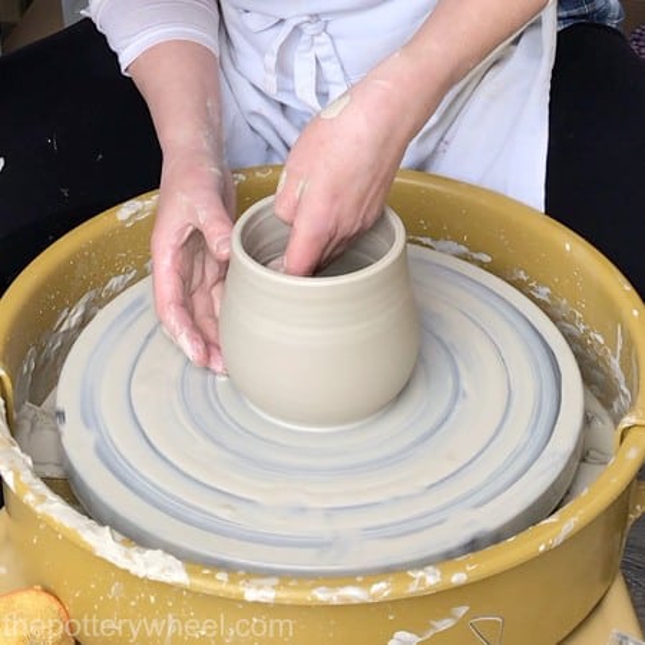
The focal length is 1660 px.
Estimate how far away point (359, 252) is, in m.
1.110
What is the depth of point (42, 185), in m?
1.278
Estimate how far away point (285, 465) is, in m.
1.063
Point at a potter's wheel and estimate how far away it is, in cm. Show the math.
Pixel: (337, 479)
Edge pixels: (70, 457), (578, 423)
Apparent span = sqrt((578 - 70)^2 + (457 - 423)^2) = 509 px
Real span: about 32.9 cm
Distance from the camera = focal length * real span / apparent span = 1660 * 32.9 / 509 = 107.3 cm
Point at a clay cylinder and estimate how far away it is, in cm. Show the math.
Pixel: (317, 324)
Edge pixels: (231, 241), (394, 396)
Apparent span = sqrt((394 - 231)^2 + (396 - 241)^2) = 225 px
Real span: about 14.1 cm
Distance from the camera = focal length * real span / apparent span = 1660 * 14.1 / 225 = 104.0 cm
